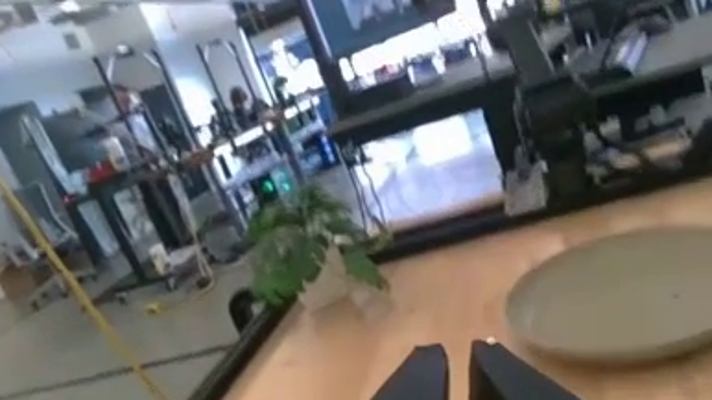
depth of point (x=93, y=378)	2951 mm
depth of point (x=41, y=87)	4834 mm
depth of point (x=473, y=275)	615 mm
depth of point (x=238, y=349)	628 mm
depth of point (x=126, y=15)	4844 mm
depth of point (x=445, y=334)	516 mm
